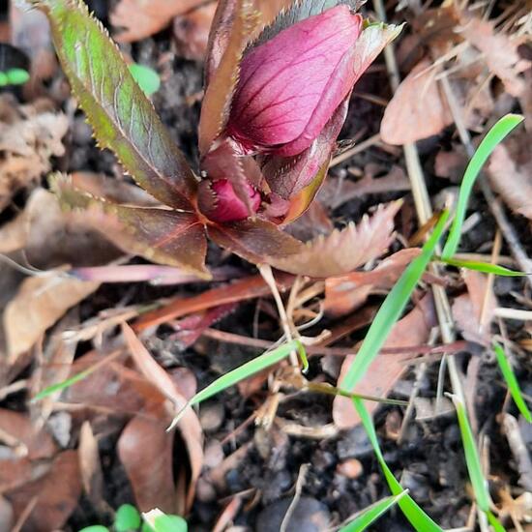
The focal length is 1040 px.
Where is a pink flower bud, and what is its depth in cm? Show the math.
Position in the image: (295, 82)
Edges: (245, 148), (351, 13)
Apparent size = √((351 − 245)² + (148 − 13)²) = 172 px
Actual size ≈ 3.2 cm
Depth = focal length × actual size ÷ apparent size = 1040 × 3.2 ÷ 172 = 19.3 cm
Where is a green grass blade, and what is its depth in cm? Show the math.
Position in the image: (392, 308)
Edges: (345, 389), (448, 213)
Apparent size = √((448 − 345)² + (389 − 213)²) = 204 px
Actual size ≈ 4.2 cm
Depth = focal length × actual size ÷ apparent size = 1040 × 4.2 ÷ 204 = 21.4 cm
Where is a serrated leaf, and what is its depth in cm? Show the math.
Position in the image: (311, 252)
Edges: (217, 243), (391, 241)
Apparent size = √((391 − 217)² + (243 − 241)²) = 174 px
Actual size ≈ 3.3 cm
Depth = focal length × actual size ÷ apparent size = 1040 × 3.3 ÷ 174 = 19.7 cm
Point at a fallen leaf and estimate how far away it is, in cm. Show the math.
Position in the image: (178, 403)
Edges: (126, 324), (190, 508)
Apparent size = √((190 − 126)² + (508 − 324)²) = 195 px
Actual size ≈ 4.4 cm
Depth = focal length × actual size ÷ apparent size = 1040 × 4.4 ÷ 195 = 23.5 cm
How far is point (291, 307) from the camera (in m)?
0.241
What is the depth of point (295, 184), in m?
0.204
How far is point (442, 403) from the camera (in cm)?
24.1
